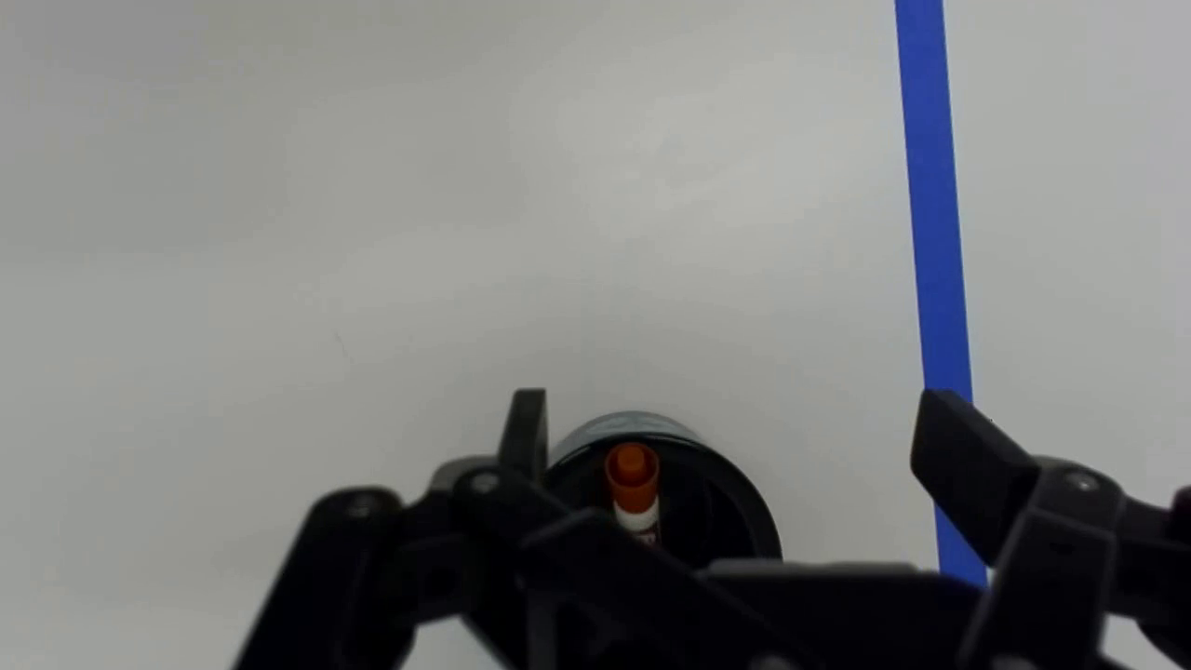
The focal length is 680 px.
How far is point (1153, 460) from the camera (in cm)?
34.9
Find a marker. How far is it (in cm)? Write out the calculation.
Location: (630, 463)
Edges: (611, 493), (657, 493)
Size in pixels = 657 − 611 = 46 px
Real size ≈ 1.6 cm
Depth = focal length × real size / size in pixels = 680 × 1.6 / 46 = 23.7 cm
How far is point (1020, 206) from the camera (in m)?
0.343
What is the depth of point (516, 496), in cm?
11.1
